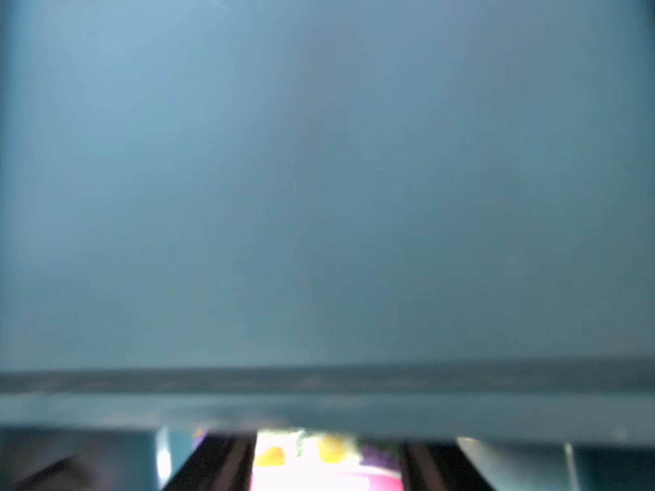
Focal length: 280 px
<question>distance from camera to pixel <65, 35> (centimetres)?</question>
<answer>6.5 centimetres or so.</answer>
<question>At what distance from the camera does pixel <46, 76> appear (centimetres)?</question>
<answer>I'd say 6.4 centimetres.</answer>
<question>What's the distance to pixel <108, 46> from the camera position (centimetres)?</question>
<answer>The camera is 6.3 centimetres from pixel <108, 46>.</answer>
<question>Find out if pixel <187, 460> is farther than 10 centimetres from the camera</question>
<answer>No.</answer>
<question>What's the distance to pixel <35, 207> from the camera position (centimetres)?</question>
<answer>Around 5.9 centimetres.</answer>
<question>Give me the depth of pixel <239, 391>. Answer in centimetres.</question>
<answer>Roughly 6.8 centimetres.</answer>
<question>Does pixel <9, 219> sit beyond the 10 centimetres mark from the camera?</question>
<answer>No.</answer>
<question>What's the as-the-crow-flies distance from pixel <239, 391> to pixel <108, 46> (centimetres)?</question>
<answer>8.3 centimetres</answer>
